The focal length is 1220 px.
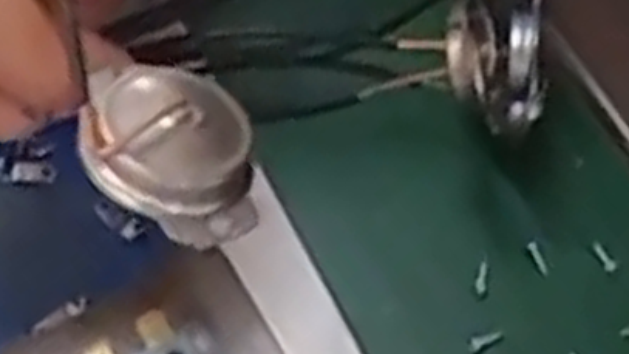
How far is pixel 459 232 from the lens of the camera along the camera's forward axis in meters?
0.360

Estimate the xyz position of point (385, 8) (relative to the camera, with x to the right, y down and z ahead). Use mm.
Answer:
(22, -54, 395)

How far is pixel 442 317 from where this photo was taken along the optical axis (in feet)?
1.135

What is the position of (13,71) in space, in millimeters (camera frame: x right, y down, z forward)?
(-53, -19, 214)

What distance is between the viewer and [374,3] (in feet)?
1.297

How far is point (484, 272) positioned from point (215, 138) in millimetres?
186

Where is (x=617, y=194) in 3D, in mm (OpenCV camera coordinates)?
(88, 5, 367)

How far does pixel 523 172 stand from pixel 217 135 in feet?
0.670

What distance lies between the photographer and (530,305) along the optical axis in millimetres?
349

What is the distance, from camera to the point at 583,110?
0.374m

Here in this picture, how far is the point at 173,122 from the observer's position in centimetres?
18.0

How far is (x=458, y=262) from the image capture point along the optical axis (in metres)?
0.355

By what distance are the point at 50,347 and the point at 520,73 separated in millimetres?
141

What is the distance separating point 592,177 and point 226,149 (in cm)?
21.0

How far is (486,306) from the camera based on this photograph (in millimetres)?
348

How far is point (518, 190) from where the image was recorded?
36.9cm
